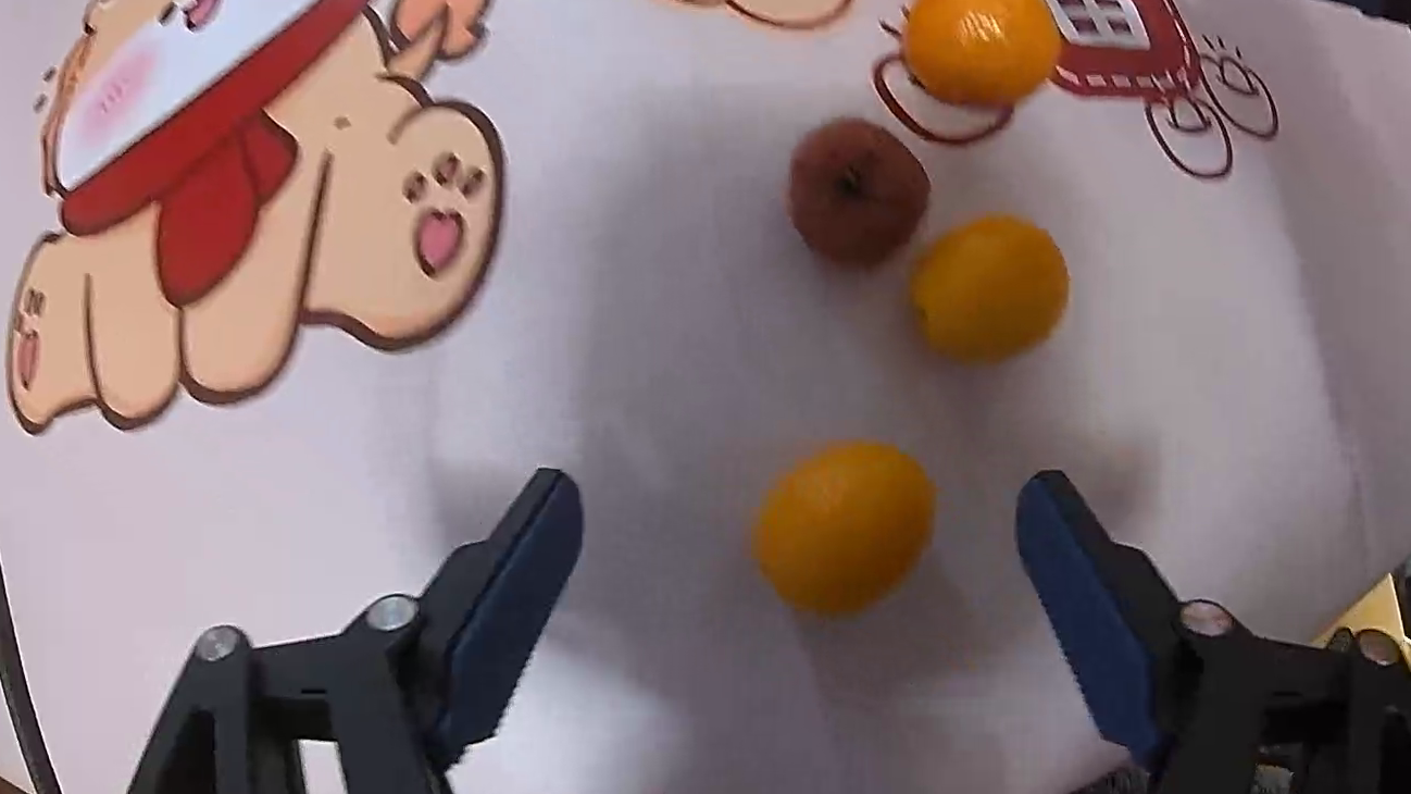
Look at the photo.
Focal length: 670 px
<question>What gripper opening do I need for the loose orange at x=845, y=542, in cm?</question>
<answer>Best guess: 3.6 centimetres.</answer>
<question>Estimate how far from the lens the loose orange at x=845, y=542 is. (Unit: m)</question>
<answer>0.111 metres.</answer>
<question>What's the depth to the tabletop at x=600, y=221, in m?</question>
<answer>Its depth is about 0.150 metres.</answer>
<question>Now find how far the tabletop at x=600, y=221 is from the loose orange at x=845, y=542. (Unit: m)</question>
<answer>0.090 metres</answer>
